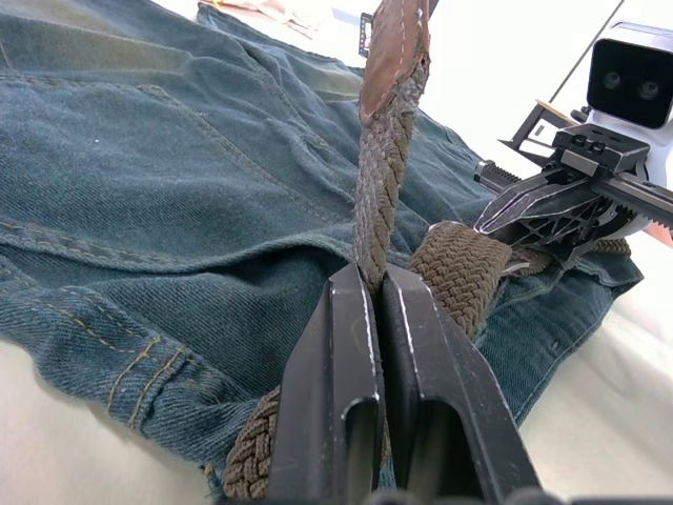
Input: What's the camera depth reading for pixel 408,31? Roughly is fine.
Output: ~9 centimetres.
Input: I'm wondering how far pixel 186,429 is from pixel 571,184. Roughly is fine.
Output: ~20 centimetres.
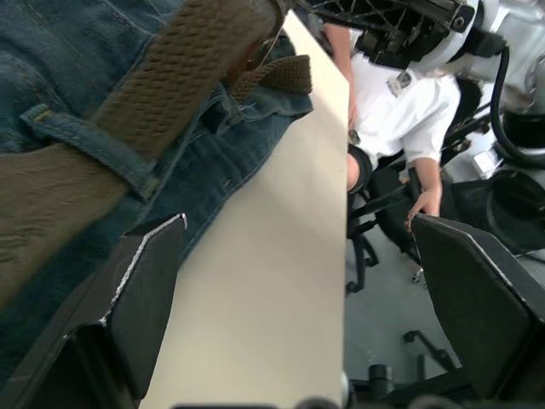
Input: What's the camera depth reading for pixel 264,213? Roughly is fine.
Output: ~23 centimetres.
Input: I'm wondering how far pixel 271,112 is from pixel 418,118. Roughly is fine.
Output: ~82 centimetres.
